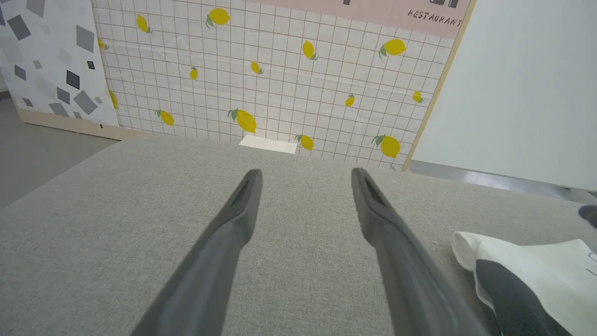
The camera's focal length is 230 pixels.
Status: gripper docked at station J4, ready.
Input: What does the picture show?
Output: Two dark gripper fingers reach over a grey surface in front of a white grid-patterned backdrop with yellow lemons, with a white cloth-like item to the right.
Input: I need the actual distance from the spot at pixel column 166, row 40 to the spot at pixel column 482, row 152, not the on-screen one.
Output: 147cm
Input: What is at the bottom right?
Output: It is a white, cloth-like item with something dark in front of it.
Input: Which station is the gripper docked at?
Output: Station J4.
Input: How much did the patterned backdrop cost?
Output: Can't tell from a photo.
